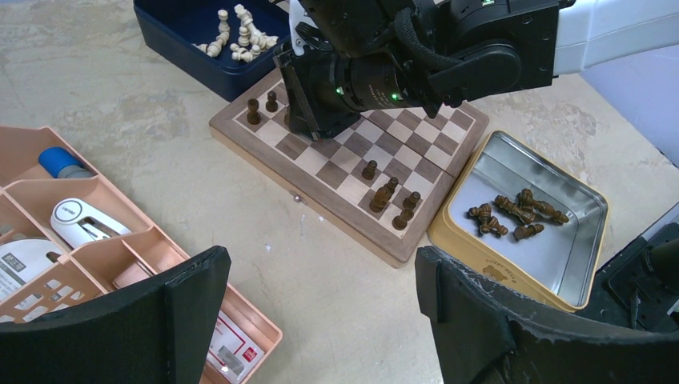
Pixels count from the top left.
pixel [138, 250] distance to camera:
31.8 cm
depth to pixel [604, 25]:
19.6 cm
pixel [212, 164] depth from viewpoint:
41.6 cm
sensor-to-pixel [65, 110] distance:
40.7 cm
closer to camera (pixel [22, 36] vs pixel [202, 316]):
pixel [202, 316]
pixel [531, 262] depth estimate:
44.4 cm
